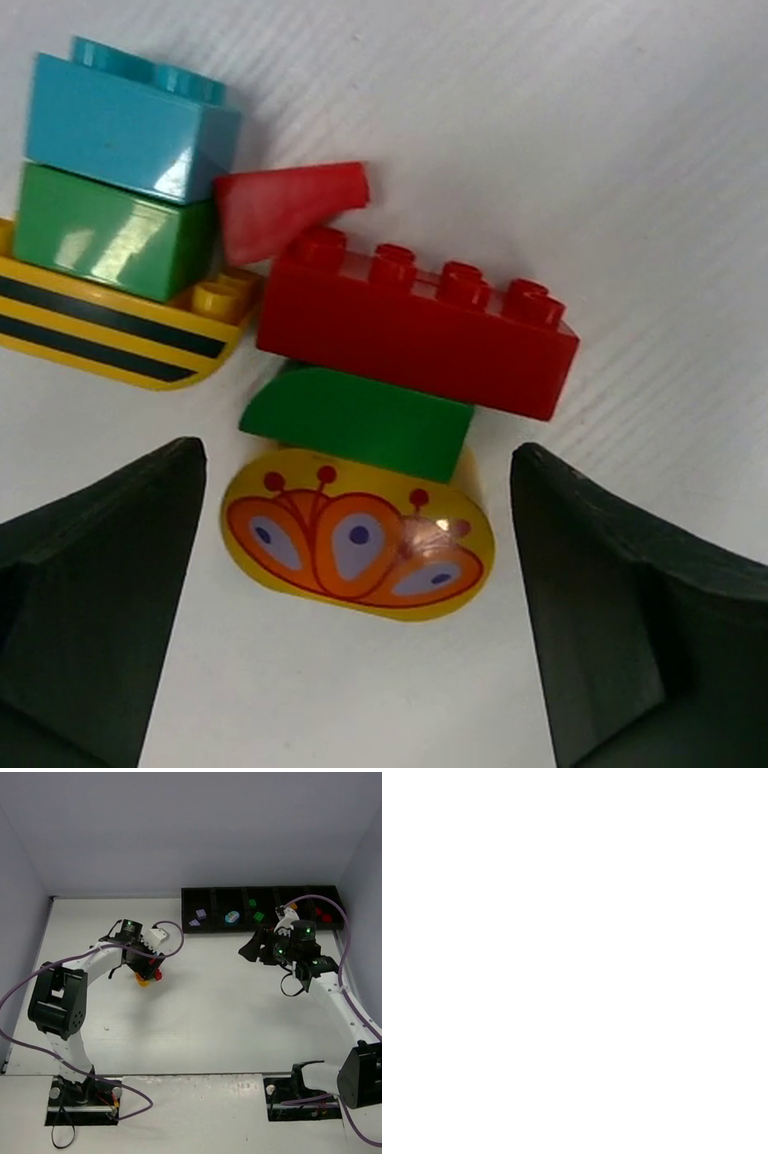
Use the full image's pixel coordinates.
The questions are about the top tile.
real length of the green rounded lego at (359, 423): 4 centimeters
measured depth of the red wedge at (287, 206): 14 centimeters
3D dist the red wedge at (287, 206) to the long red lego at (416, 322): 4 centimeters
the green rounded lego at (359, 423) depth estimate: 14 centimeters
